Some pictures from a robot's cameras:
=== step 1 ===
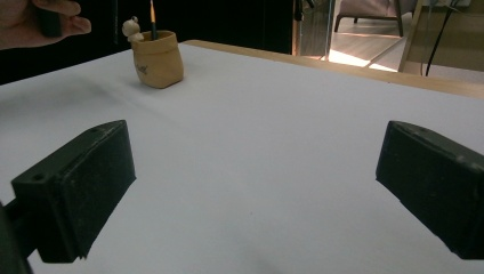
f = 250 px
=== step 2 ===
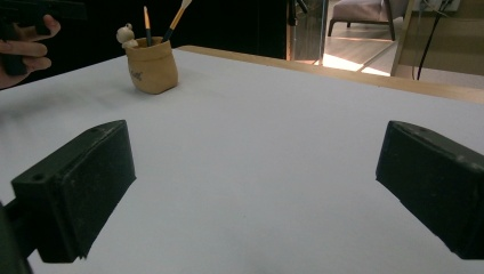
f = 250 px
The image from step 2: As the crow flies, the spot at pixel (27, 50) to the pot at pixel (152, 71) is 7.1 inches.
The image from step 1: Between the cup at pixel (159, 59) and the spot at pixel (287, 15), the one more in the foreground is the cup at pixel (159, 59).
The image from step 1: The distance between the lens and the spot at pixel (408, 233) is 6.3 inches.
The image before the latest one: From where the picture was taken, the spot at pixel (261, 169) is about 8.9 inches away.
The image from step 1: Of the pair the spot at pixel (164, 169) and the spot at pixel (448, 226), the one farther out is the spot at pixel (164, 169).
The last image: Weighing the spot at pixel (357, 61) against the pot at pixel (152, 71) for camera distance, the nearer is the pot at pixel (152, 71).
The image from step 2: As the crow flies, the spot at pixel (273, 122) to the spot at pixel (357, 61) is 97.0 inches.
